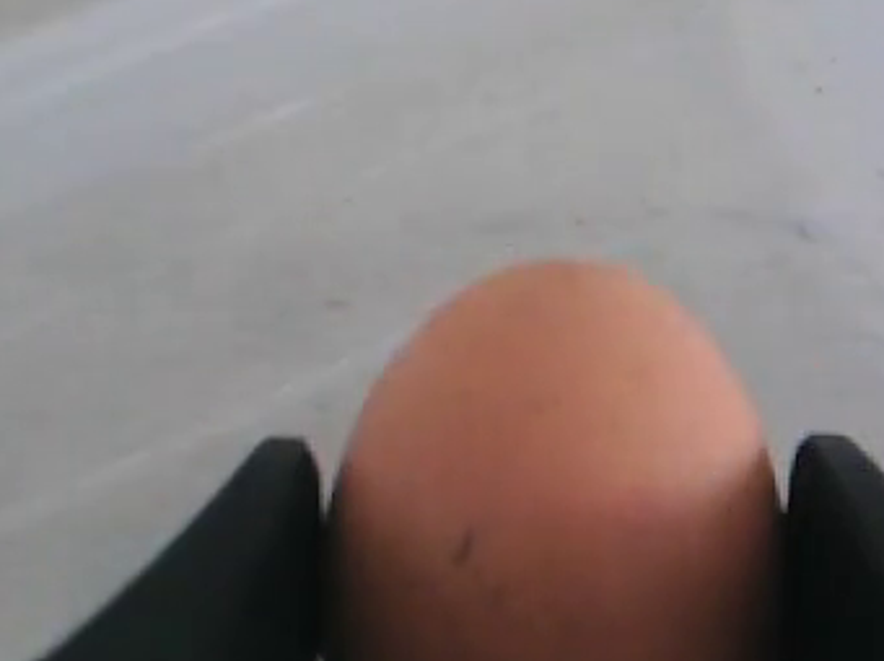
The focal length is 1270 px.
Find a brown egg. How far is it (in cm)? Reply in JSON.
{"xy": [556, 514], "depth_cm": 10.2}
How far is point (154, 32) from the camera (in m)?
0.19
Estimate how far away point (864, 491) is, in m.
0.10
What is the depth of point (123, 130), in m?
0.19
